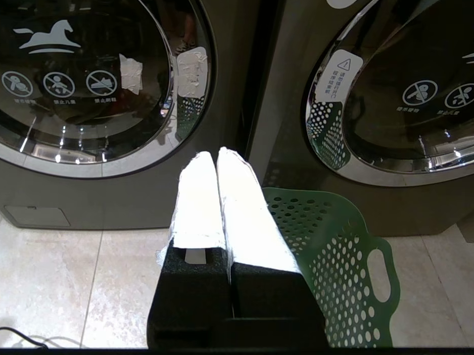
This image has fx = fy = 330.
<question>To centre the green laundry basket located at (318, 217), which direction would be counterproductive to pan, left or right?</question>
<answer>Left</answer>
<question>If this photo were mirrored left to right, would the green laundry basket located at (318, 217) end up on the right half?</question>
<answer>No</answer>
